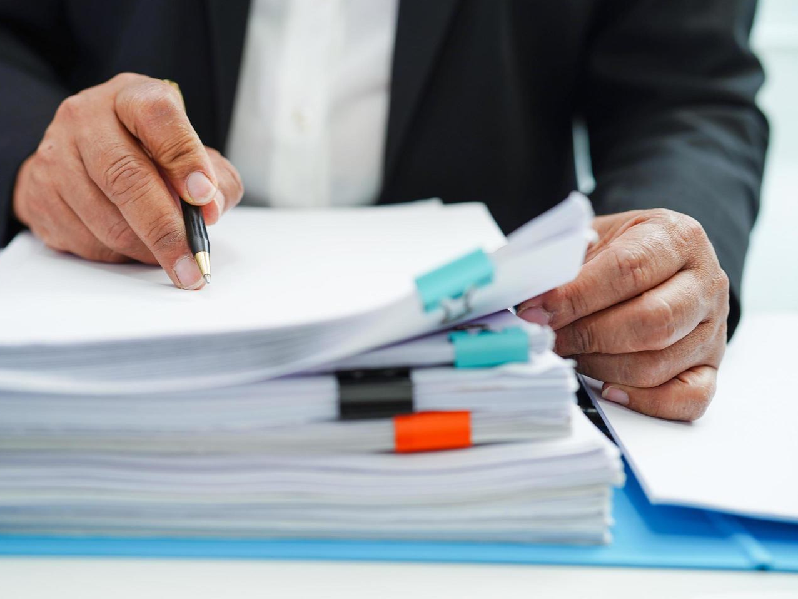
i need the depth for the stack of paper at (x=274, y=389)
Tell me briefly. Somewhere near 40.7 centimetres.
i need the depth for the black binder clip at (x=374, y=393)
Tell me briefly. Somewhere near 40.4 centimetres.
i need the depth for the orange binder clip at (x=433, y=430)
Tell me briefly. Somewhere near 41.4 centimetres.
